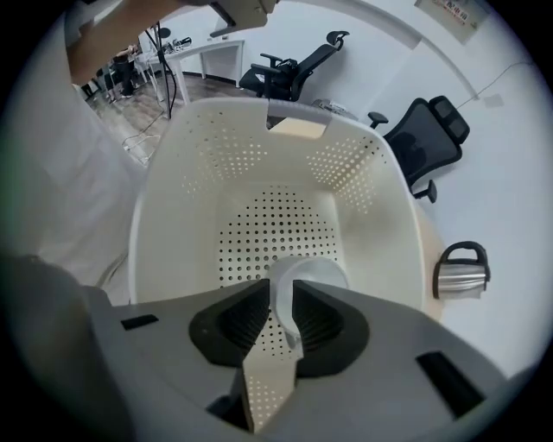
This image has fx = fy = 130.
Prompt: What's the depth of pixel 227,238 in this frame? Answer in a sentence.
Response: The range from the camera to pixel 227,238 is 23 cm.

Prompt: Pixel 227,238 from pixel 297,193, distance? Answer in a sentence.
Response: The direct distance between pixel 227,238 and pixel 297,193 works out to 17 cm.

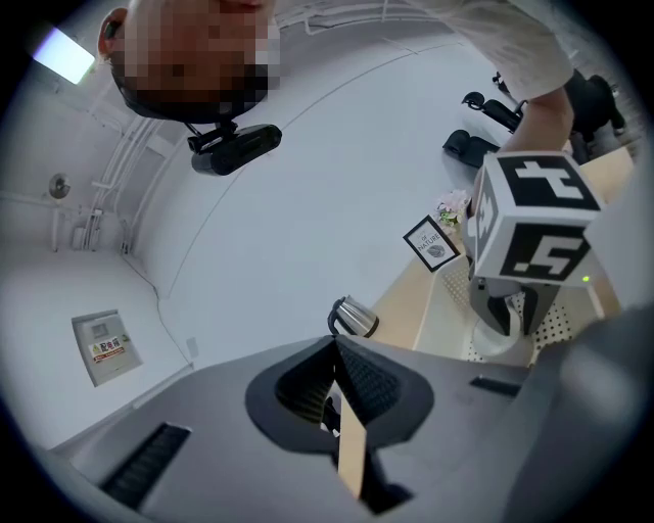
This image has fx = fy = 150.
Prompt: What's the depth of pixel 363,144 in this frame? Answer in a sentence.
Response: The range from the camera to pixel 363,144 is 94 cm.

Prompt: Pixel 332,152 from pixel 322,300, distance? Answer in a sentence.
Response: The direct distance between pixel 332,152 and pixel 322,300 works out to 103 cm.

